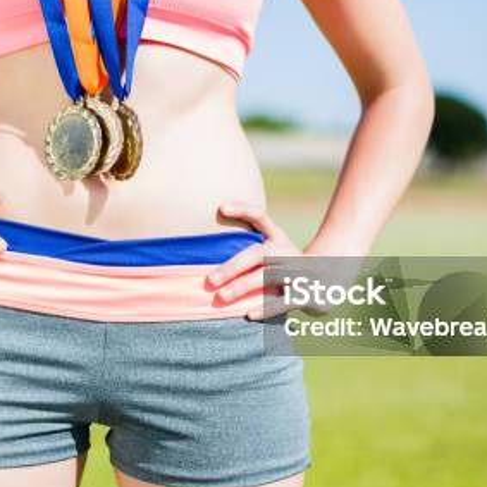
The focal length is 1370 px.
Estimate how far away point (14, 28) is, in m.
1.253
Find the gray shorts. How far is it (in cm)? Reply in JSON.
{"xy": [107, 382], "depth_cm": 118.8}
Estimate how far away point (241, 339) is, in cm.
120.8
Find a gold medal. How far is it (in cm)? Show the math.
Position in the image: (73, 141)
Edge pixels: (67, 178), (80, 102)
Span in pixels = √((80 - 67)² + (178 - 102)²) = 77 px
Actual span ≈ 6.8 cm
Depth = focal length × actual span / span in pixels = 1370 × 6.8 / 77 = 121.0 cm
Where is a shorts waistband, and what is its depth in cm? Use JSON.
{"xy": [107, 274], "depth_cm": 119.1}
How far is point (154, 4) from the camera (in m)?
1.223
